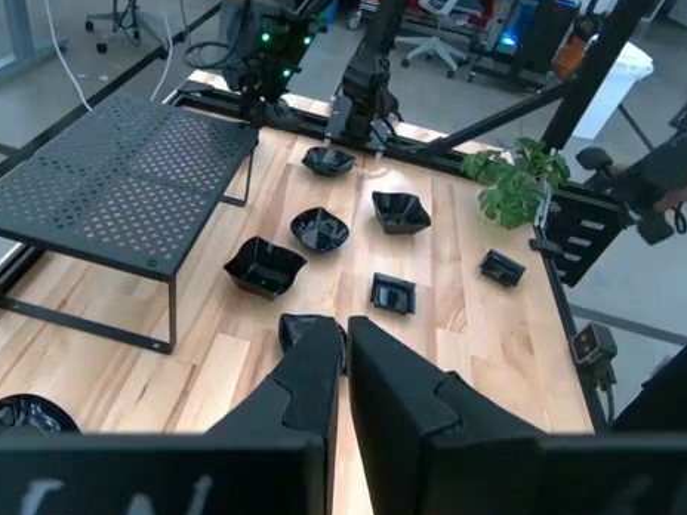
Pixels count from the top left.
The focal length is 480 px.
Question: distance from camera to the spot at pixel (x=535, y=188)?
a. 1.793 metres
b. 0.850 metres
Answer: b

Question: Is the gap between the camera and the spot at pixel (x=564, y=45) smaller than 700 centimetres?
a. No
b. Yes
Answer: b

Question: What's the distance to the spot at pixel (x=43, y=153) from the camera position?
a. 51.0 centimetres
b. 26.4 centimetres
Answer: a

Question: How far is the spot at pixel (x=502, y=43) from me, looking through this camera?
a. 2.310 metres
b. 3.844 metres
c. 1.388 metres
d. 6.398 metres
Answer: b

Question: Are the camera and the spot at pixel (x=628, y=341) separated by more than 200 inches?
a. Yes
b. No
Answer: b

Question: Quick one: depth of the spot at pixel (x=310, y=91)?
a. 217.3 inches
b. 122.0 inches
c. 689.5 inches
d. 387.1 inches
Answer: b

